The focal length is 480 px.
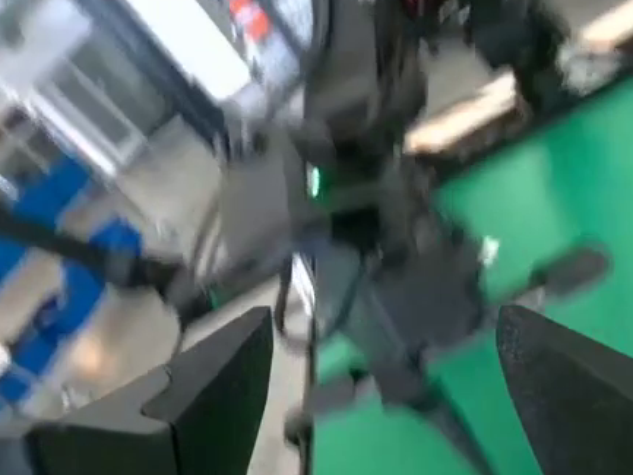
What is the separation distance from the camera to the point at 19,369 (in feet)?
9.389

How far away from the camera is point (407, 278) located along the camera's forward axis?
226 mm

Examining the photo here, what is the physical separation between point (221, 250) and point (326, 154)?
0.079 metres

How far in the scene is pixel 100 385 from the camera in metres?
3.045

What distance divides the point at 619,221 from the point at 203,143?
447 mm

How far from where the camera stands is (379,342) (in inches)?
10.12

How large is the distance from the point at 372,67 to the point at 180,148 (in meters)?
5.285

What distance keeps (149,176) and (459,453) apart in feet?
16.197

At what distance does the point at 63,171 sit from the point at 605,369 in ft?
12.686

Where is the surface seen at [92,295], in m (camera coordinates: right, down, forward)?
(-1.546, 0.406, 3.334)

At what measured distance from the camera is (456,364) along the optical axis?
40.5 cm

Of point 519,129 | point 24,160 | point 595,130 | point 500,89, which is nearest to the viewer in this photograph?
point 595,130

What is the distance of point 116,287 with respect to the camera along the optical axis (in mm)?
696

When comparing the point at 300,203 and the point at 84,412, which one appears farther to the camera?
the point at 300,203

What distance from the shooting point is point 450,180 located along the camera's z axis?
612 millimetres

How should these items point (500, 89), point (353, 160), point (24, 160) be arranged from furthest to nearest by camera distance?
point (24, 160) → point (500, 89) → point (353, 160)

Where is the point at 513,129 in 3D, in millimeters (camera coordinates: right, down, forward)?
(243, -133, 572)

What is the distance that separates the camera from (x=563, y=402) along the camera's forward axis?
0.252 feet

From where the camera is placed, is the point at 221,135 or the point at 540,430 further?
the point at 221,135

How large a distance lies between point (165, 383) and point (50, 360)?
11.372ft

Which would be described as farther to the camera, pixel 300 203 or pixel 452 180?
pixel 452 180

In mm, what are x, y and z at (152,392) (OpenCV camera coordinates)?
(-23, 21, 66)

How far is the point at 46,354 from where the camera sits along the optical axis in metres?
3.015
